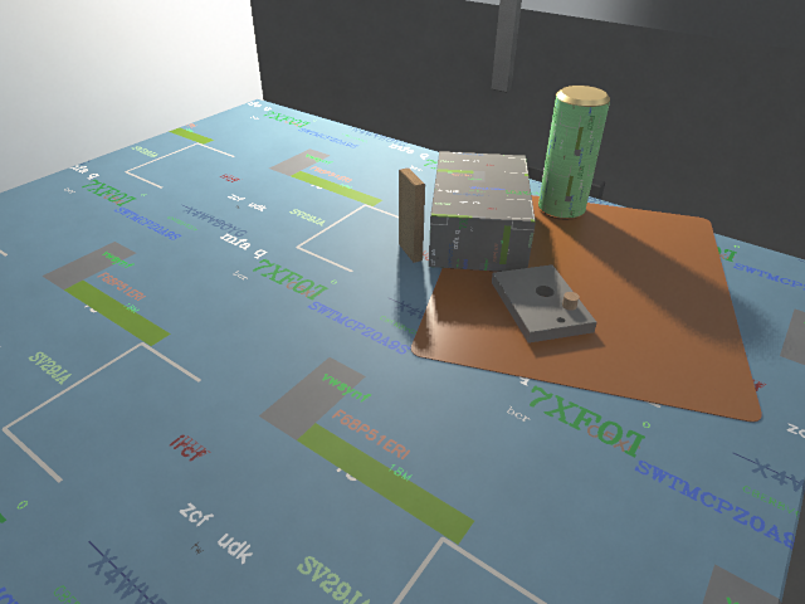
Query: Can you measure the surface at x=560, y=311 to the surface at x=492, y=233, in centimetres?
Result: 9.9 centimeters
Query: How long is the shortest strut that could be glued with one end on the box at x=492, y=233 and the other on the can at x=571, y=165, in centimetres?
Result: 2.1 centimeters
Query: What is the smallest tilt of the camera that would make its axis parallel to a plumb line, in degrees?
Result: 52 degrees
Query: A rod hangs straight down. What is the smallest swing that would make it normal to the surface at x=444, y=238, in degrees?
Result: 90 degrees
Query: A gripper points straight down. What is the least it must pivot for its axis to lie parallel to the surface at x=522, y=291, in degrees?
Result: 90 degrees
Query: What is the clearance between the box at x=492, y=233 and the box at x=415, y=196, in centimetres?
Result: 0.6 centimeters
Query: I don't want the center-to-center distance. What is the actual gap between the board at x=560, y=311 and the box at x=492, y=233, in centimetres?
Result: 0.6 centimeters
